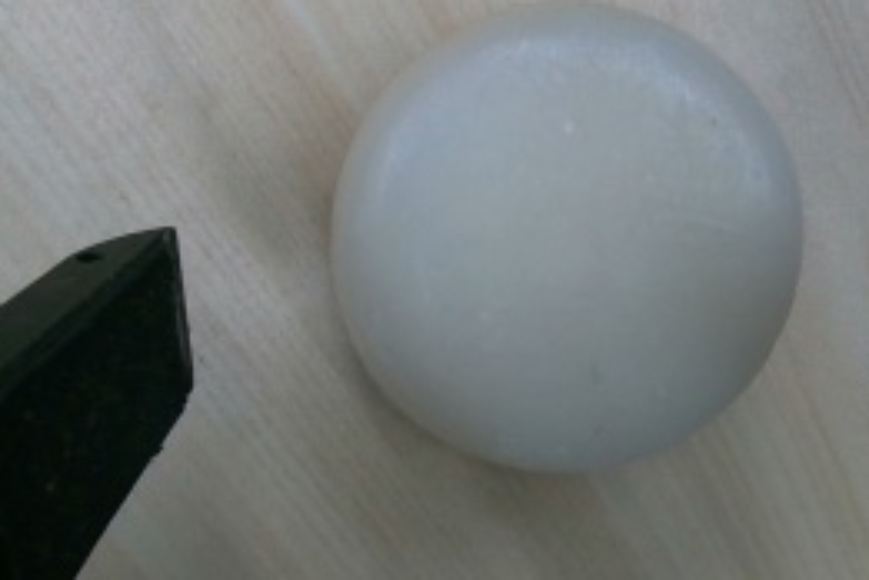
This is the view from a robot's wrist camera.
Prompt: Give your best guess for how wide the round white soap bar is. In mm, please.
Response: Around 66mm.

